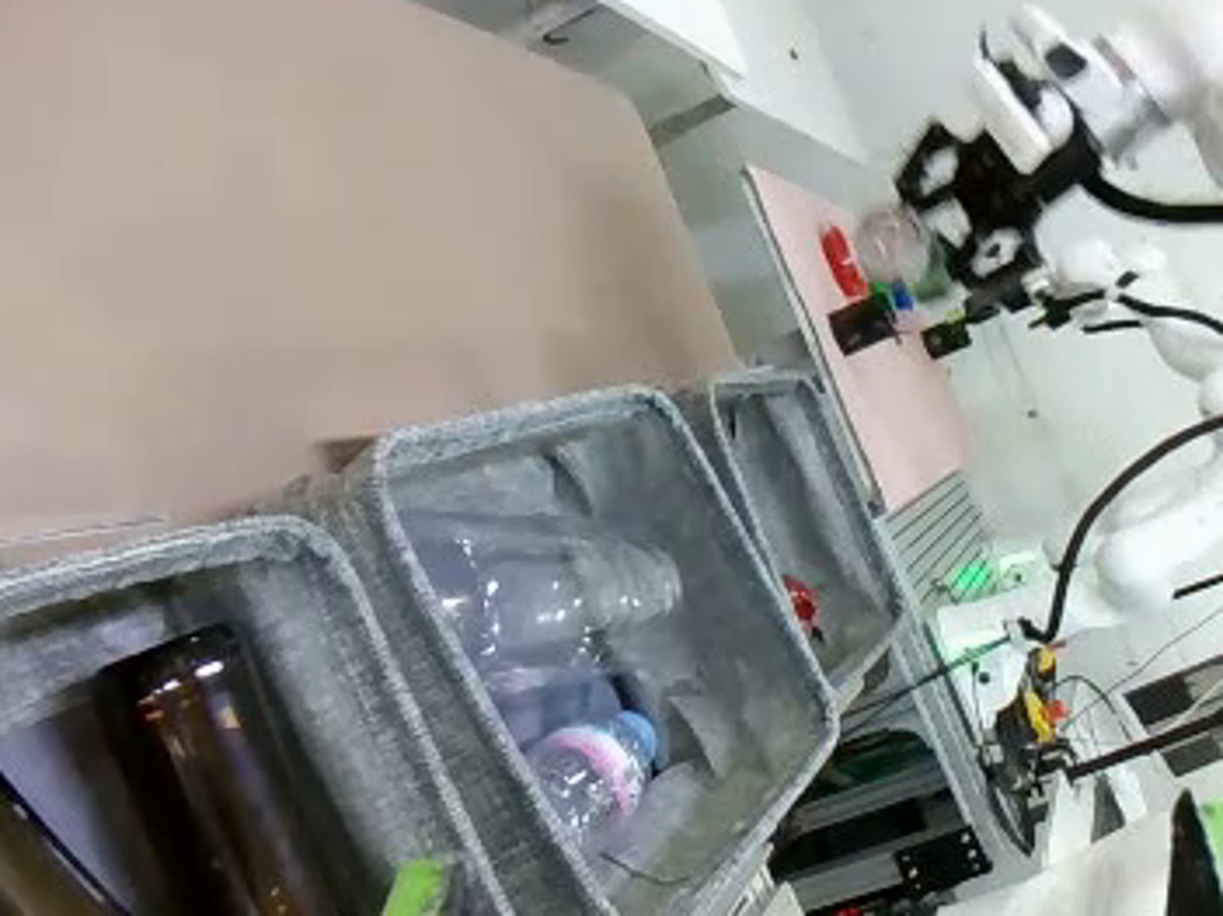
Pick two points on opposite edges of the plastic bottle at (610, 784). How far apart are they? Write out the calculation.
Real span ≈ 4.6 cm
Edges: (581, 726), (627, 816)
Span in pixels = sqrt((627 - 581)^2 + (816 - 726)^2) = 101 px
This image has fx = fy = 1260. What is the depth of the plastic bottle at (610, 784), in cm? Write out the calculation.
Distance = focal length * real span / span in pixels = 1260 * 4.6 / 101 = 57.4 cm
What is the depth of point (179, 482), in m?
0.450
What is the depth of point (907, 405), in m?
2.579
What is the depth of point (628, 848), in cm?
60.5
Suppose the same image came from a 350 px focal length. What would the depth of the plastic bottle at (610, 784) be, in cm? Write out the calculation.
Distance = focal length * real span / span in pixels = 350 * 4.6 / 101 = 15.9 cm
